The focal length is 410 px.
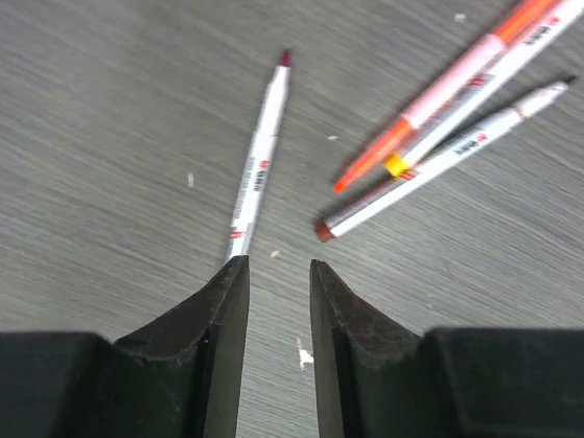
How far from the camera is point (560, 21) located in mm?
169

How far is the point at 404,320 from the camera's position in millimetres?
231

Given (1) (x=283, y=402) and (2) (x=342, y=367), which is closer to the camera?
(2) (x=342, y=367)

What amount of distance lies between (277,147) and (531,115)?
0.12 m

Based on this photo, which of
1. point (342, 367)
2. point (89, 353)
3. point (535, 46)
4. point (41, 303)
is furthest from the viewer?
point (41, 303)

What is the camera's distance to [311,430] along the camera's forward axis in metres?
0.26

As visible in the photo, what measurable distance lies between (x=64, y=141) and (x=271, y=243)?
0.11m

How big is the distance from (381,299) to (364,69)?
0.12 m

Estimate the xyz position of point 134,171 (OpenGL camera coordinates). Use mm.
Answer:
(-74, 22, -190)

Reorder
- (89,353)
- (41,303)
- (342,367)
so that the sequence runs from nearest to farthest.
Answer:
(89,353), (342,367), (41,303)

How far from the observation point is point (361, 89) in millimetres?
182

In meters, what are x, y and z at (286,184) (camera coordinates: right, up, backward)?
(-0.003, 0.017, -0.197)

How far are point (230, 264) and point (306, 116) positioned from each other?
84 mm

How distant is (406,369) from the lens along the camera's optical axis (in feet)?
0.14

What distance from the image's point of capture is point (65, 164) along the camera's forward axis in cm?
18.7

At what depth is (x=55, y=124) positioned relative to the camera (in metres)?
0.18

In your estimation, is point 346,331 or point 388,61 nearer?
point 346,331

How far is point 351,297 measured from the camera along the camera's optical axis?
0.10 metres

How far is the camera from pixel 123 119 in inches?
7.14

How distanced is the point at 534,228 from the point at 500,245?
0.73 inches

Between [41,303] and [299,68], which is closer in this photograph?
[299,68]

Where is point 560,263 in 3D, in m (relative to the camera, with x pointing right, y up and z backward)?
(0.146, -0.024, -0.223)

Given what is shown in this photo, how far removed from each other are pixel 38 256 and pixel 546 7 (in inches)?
10.21
